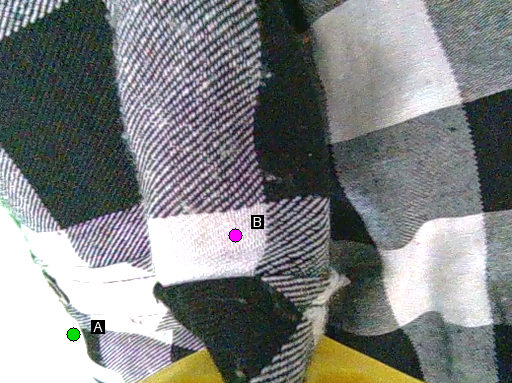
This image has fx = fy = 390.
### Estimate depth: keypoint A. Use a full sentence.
The estimated depth of keypoint A from the camera is 0.283m.

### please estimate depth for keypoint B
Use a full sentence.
Keypoint B lies at roughly 0.064m from the camera.

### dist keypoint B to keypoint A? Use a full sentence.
The 3D distance between keypoint B and keypoint A comes to 0.272m.

